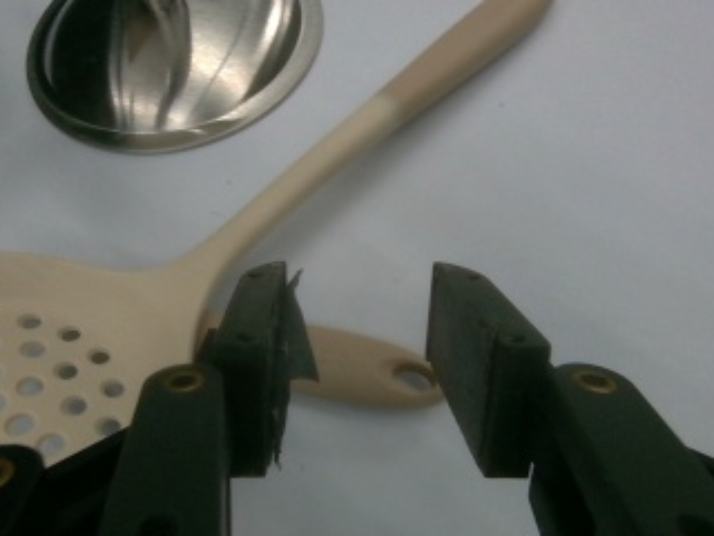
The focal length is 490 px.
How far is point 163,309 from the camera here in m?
0.16

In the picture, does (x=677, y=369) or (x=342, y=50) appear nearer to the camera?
(x=677, y=369)

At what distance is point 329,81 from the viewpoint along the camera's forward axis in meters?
0.22

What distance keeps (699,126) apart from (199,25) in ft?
0.74

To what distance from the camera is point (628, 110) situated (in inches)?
8.55

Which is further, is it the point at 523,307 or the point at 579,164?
the point at 579,164

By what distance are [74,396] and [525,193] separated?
6.97 inches

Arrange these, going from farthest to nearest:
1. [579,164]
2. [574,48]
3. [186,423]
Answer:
[574,48]
[579,164]
[186,423]

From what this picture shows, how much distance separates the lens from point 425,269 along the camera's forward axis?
18.8 cm

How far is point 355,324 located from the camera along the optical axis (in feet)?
0.59

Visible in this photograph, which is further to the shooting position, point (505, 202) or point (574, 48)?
point (574, 48)

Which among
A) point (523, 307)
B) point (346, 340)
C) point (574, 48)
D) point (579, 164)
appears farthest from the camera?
point (574, 48)

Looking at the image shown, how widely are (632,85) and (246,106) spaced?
0.17 m

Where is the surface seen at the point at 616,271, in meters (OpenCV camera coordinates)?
(0.096, 0.001, 0.188)

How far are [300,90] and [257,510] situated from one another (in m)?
0.17

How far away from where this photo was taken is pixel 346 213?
0.20 metres

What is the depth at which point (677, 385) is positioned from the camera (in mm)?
173

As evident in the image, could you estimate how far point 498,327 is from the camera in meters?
0.08

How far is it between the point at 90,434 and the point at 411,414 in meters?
0.10

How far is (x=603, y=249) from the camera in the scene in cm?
19.2

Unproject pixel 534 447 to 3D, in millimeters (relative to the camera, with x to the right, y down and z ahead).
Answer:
(27, 27, 76)

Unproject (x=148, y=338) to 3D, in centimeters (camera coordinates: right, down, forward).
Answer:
(-6.9, 2.3, 15.4)

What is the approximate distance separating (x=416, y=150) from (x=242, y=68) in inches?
3.58
